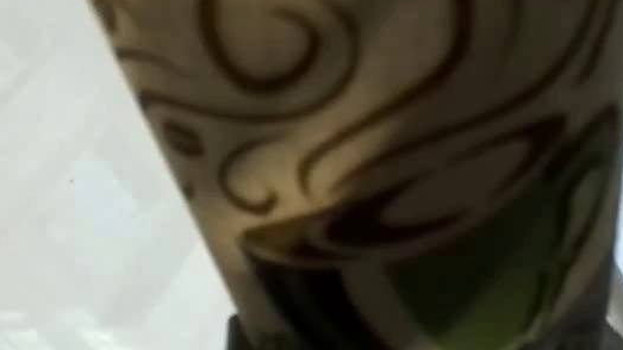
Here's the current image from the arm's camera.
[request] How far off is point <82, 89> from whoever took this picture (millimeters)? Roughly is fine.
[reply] 919 mm
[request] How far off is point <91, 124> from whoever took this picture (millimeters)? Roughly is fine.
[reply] 935 mm
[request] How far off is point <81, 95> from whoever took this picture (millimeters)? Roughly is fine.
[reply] 921 mm
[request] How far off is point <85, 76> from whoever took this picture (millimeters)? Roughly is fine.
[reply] 913 mm
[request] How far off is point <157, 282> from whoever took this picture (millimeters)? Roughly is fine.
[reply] 1031 mm
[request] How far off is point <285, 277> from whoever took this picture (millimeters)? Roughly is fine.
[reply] 110 mm
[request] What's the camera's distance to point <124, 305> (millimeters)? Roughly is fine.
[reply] 1037 mm
